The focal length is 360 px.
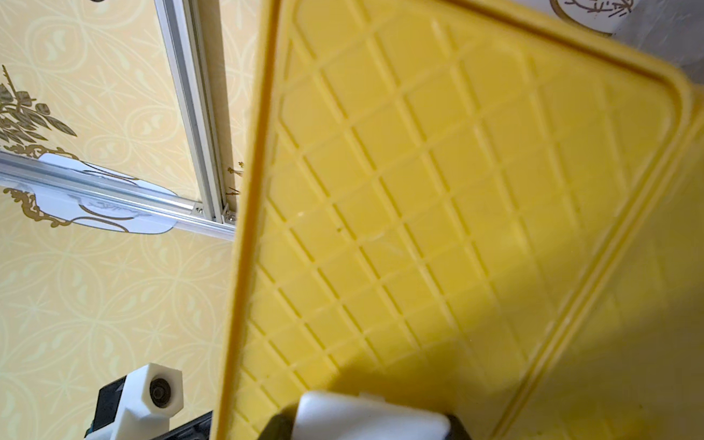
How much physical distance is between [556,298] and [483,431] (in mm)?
39

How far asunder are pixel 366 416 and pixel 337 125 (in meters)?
0.059

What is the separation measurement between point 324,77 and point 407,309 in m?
0.047

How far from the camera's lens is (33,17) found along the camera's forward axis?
430 millimetres

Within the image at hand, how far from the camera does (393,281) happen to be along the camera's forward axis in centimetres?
7.6

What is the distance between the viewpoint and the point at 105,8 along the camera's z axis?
40.7cm

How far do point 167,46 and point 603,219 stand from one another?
1.483ft

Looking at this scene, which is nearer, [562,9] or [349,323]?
[349,323]

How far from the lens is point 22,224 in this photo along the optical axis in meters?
0.652

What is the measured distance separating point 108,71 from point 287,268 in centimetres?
53.6

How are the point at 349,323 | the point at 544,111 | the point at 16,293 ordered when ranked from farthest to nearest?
the point at 16,293, the point at 349,323, the point at 544,111

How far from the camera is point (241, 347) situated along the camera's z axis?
0.087 m

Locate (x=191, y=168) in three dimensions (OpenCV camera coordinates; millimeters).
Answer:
(-270, -81, 618)

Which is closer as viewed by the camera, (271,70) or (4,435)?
(271,70)

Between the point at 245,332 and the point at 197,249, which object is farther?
the point at 197,249

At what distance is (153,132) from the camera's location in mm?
562

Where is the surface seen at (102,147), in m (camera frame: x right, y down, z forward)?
(-0.412, -0.112, 0.608)

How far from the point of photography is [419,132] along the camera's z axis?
0.208 feet

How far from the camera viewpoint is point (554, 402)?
0.277 feet

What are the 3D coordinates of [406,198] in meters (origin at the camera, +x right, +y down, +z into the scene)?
(0.010, -0.004, 0.069)

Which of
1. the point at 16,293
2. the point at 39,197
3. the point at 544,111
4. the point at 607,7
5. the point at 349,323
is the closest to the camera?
the point at 544,111

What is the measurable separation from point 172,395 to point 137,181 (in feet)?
1.680

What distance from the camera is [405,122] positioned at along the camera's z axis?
0.063 meters
